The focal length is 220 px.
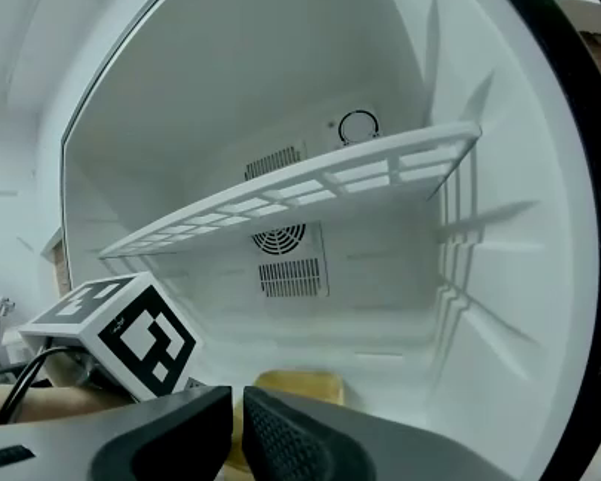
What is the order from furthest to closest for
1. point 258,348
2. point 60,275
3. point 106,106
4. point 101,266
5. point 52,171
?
1. point 60,275
2. point 52,171
3. point 258,348
4. point 101,266
5. point 106,106

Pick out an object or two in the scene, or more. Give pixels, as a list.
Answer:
- wire shelf (325,180)

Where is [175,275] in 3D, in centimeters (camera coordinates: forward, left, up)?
(32.6, 20.3, -5.3)

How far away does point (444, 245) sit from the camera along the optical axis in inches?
8.67

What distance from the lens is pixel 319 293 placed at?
0.933 feet

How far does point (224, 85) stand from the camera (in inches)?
7.72

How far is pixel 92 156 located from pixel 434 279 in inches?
16.88

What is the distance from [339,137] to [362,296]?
18.8 cm

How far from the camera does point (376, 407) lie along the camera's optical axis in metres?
0.261

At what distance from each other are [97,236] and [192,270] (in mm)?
169

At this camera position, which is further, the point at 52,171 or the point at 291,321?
the point at 52,171

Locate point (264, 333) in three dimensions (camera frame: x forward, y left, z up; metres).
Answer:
(0.314, 0.049, -0.139)

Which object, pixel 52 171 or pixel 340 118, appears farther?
pixel 52 171

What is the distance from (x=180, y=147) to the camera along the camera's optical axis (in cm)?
27.1

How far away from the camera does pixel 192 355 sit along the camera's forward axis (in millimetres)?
121

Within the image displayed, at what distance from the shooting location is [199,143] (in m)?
0.277

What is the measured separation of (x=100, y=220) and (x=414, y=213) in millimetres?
383

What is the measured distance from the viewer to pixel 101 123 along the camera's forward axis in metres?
0.175
